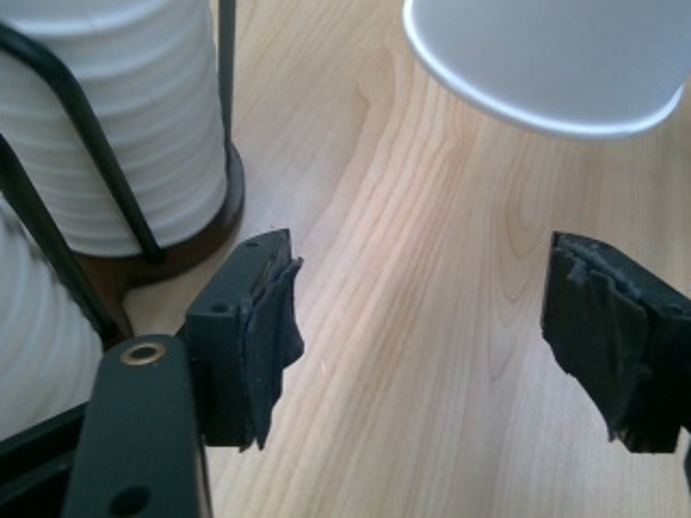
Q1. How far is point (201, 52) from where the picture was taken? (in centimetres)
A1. Depth: 16.1 centimetres.

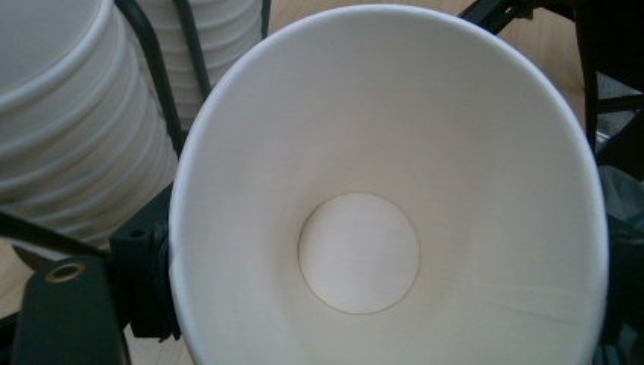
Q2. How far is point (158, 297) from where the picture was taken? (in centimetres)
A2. Depth: 6.5 centimetres.

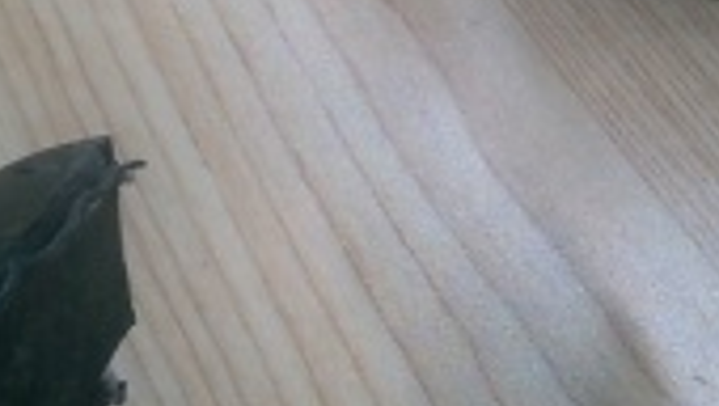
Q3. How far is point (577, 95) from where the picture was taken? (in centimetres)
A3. Depth: 15.5 centimetres.

